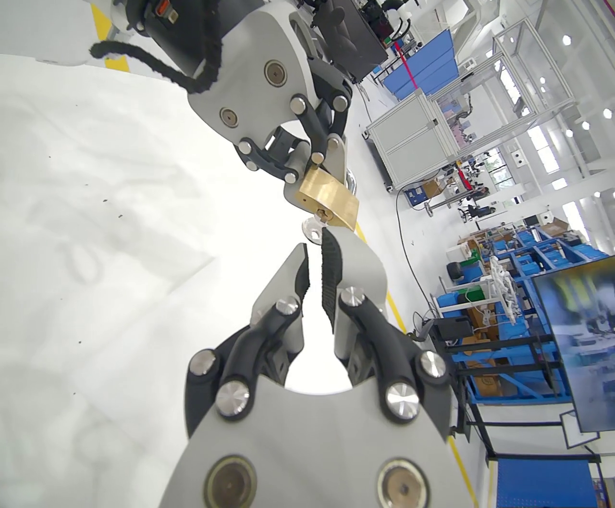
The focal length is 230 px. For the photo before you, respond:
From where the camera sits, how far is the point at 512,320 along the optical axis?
2.279 meters

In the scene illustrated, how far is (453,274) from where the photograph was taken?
3.792 m

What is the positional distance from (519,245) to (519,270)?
163.1 centimetres

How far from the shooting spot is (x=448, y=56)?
205.00 inches

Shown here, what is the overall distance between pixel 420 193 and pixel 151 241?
12.351 ft

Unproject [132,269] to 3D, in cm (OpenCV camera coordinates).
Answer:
(-20.4, 3.0, 24.6)

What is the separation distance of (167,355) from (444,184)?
13.211 ft

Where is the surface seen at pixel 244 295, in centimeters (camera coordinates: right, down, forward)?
(-10.0, 7.7, 33.4)

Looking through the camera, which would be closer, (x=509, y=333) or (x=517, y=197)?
(x=509, y=333)

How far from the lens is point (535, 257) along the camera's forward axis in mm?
4338

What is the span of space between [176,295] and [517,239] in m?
6.875

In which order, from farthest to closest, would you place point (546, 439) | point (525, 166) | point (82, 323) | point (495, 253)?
point (525, 166) → point (495, 253) → point (546, 439) → point (82, 323)

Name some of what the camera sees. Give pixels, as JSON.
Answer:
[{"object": "silver key", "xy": [311, 229]}, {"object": "small brass padlock", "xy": [331, 194]}]

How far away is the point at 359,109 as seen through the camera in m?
3.385

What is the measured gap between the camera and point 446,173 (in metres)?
3.349

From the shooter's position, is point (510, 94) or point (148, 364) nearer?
point (148, 364)

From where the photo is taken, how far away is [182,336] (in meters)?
0.259

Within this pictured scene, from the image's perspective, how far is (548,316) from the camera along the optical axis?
1.601 meters
